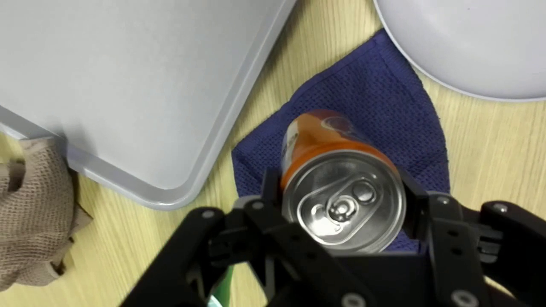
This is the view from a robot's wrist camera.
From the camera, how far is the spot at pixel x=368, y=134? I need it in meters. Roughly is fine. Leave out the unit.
0.26

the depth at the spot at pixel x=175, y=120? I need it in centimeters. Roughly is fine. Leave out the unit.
33

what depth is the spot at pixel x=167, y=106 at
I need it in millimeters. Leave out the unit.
325

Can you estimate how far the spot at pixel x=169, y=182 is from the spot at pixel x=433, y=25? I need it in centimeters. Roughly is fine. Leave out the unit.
31

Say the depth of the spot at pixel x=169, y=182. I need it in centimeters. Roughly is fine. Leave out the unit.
36

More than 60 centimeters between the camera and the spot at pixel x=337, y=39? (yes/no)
no

